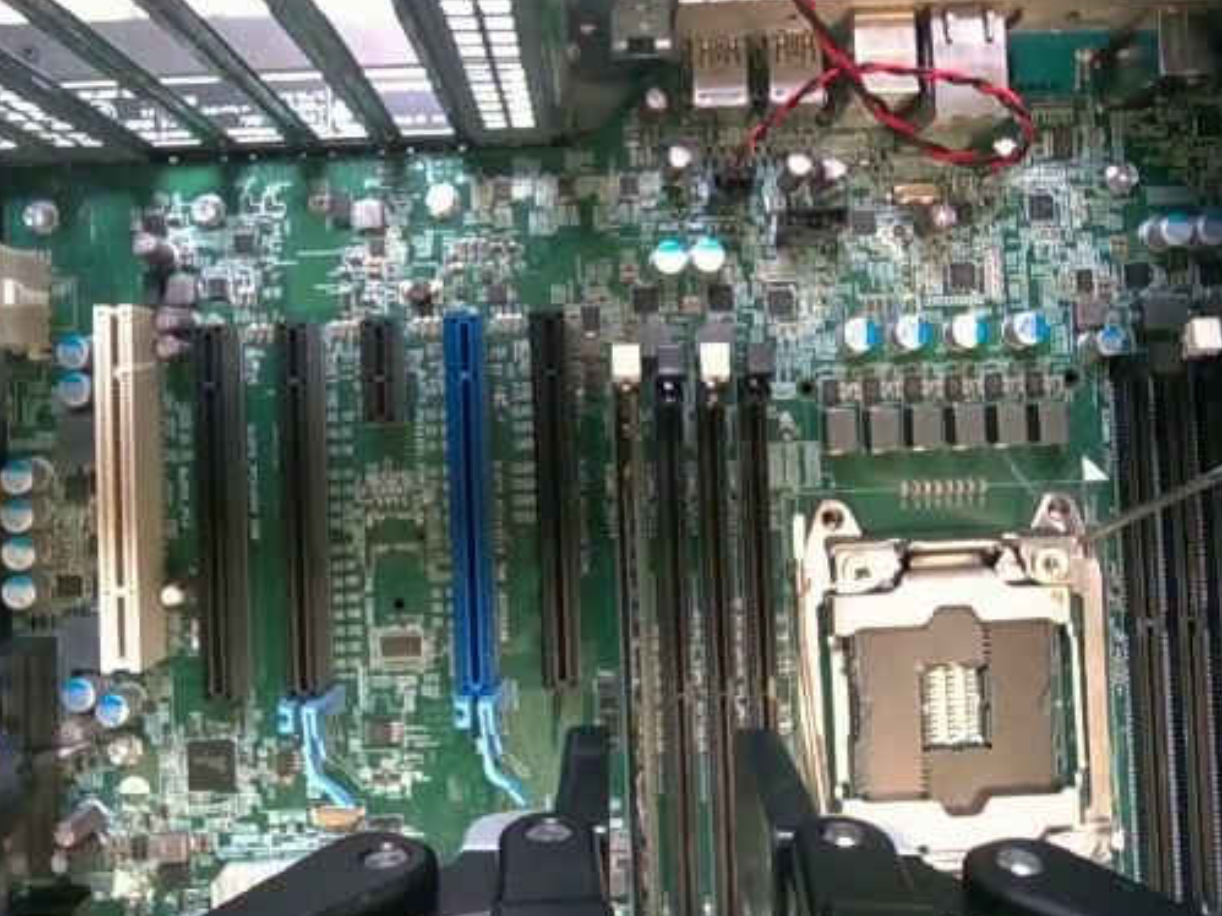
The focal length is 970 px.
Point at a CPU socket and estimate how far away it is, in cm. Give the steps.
Location: (956, 689)
Edges: (801, 687), (1105, 672)
Size in the image = √((1105 − 801)² + (687 − 672)²) = 304 px
Real size ≈ 7.5 cm
Distance from the camera = focal length × real size / size in the image = 970 × 7.5 / 304 = 23.9 cm
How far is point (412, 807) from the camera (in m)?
0.234
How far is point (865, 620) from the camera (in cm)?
23.1
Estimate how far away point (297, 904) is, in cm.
8.3
